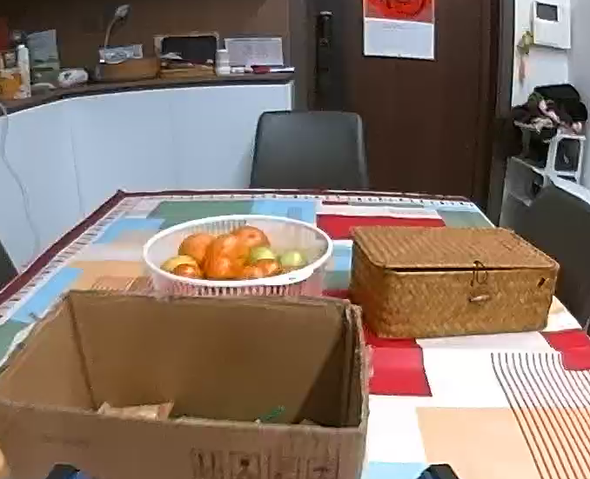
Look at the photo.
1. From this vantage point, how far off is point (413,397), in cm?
About 52.9 centimetres.
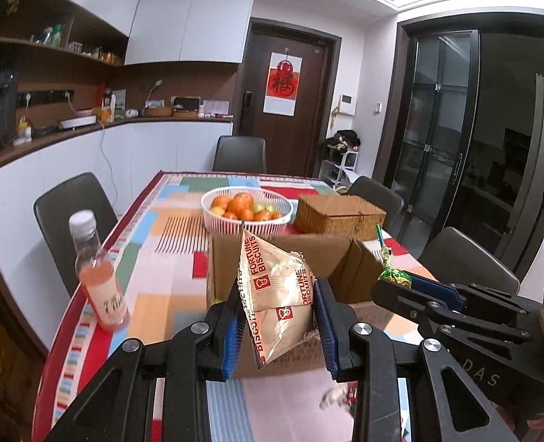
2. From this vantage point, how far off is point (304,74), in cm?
About 216.4 centimetres.
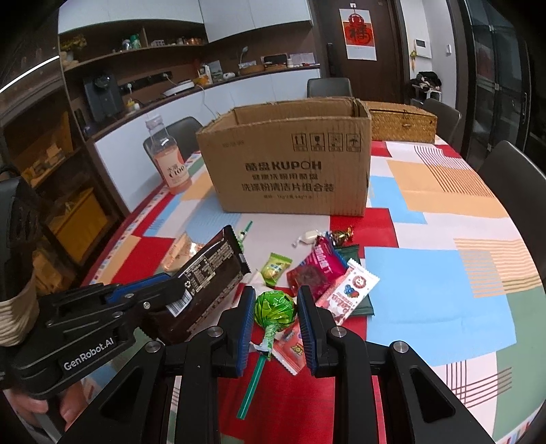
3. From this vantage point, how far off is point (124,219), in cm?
About 97.4 centimetres.
